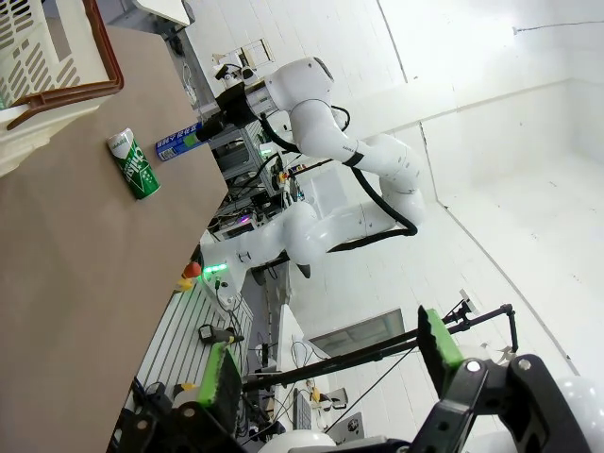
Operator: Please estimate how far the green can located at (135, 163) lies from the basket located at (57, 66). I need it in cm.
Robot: Close to 30.3 cm.
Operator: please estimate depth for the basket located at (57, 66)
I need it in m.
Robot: Around 0.269 m.
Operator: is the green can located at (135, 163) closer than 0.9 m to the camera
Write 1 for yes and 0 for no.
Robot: 1
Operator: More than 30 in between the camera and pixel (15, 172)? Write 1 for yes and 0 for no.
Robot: 0
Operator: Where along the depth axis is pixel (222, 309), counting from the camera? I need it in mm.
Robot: Pixel (222, 309) sits about 1078 mm away.
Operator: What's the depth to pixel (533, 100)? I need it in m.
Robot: Somewhere near 3.984 m.
